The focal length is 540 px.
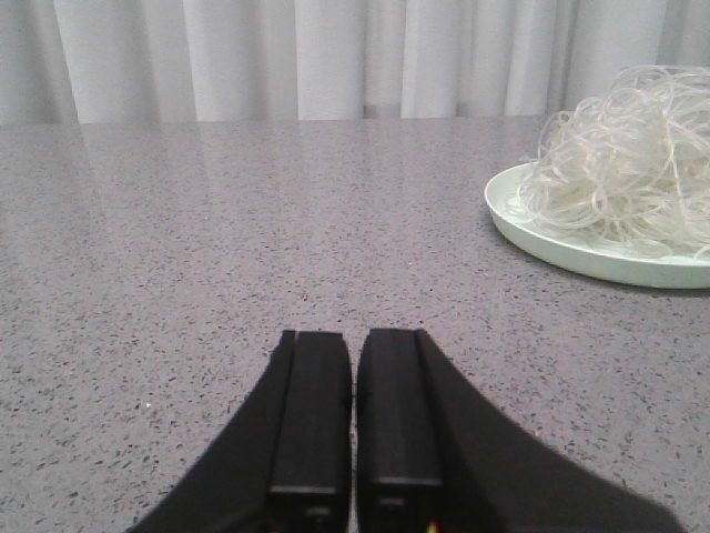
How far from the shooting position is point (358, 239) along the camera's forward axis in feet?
1.19

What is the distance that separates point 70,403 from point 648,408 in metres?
0.23

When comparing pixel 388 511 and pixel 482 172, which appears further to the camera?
pixel 482 172

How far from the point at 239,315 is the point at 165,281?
6.3 cm

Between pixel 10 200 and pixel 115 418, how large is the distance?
32.0 centimetres

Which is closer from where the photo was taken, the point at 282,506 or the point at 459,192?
the point at 282,506

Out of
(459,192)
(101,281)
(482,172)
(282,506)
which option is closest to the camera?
(282,506)

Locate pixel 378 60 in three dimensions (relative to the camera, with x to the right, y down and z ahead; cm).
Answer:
(2.9, -23.3, 70.1)

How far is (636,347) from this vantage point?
248mm

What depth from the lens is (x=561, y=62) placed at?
68.7 cm

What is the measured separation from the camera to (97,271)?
13.09 inches

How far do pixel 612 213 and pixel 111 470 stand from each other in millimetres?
284

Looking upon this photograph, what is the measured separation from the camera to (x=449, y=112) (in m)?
0.69

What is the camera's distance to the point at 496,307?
0.924 ft

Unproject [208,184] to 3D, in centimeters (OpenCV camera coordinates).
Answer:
(-12.9, -5.0, 47.5)

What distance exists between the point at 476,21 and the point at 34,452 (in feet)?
2.10

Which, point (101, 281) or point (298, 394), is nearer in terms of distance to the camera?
point (298, 394)

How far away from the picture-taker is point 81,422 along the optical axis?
8.49 inches

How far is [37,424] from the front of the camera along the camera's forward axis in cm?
21.5

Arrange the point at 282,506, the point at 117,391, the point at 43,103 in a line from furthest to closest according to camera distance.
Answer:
1. the point at 43,103
2. the point at 117,391
3. the point at 282,506

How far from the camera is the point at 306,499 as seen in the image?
71mm

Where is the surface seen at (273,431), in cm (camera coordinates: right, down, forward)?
(-1.2, 2.8, 8.0)

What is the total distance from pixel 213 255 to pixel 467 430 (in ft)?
0.95
